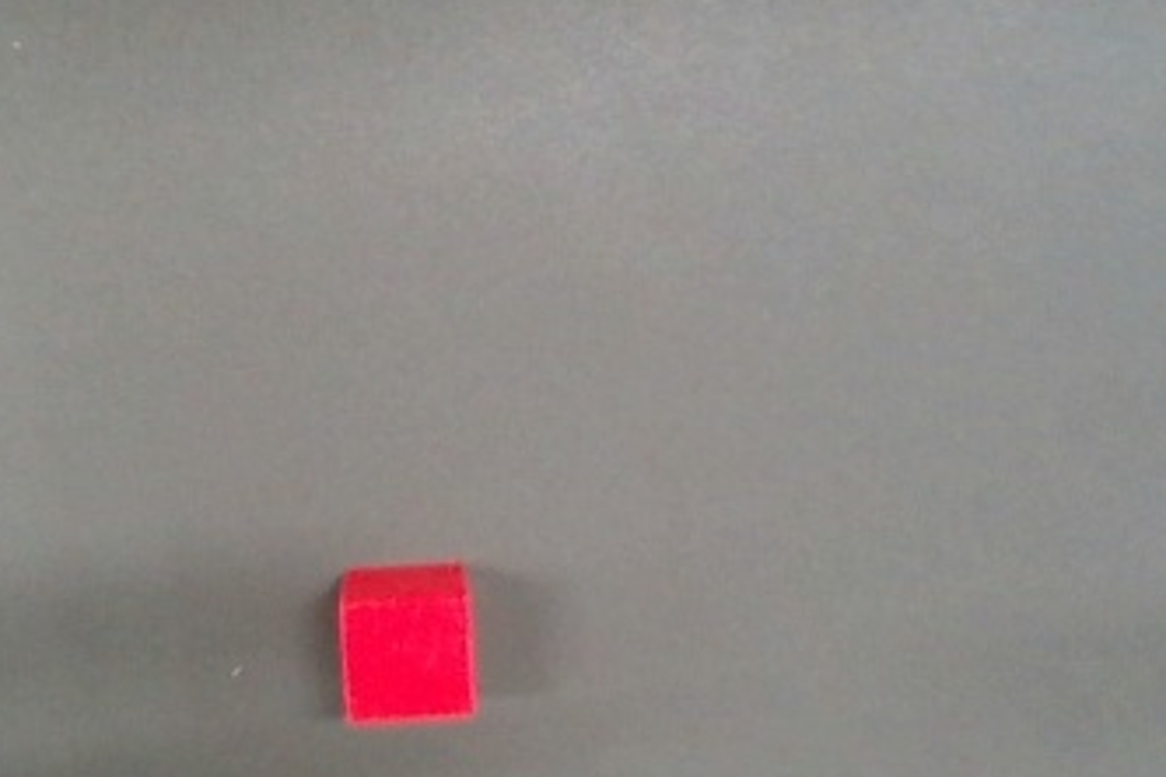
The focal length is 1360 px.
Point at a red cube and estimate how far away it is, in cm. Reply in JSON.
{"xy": [407, 645], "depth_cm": 36.5}
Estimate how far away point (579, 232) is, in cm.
38.3
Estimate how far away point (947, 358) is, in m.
0.39
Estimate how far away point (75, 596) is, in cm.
39.6
